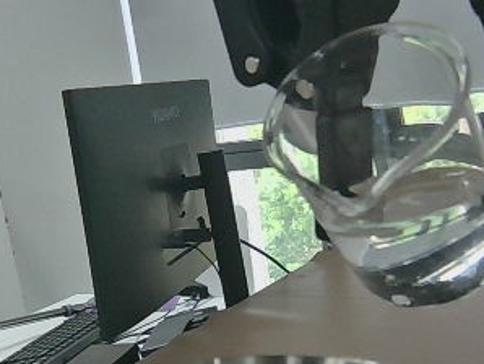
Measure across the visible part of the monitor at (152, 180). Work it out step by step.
Physical size: about 31.3 cm
Edge pixels: (137, 85), (171, 297)
Size in pixels = sqrt((171 - 137)^2 + (297 - 85)^2) = 215 px
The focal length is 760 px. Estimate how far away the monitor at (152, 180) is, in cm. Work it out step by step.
Depth = focal length * physical size / size in pixels = 760 * 31.3 / 215 = 110.6 cm
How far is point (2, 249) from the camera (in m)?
2.456
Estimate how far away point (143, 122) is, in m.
1.087
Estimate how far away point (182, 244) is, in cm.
119.3
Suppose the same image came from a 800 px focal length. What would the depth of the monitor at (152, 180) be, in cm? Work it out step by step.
Depth = focal length * physical size / size in pixels = 800 * 31.3 / 215 = 116.5 cm
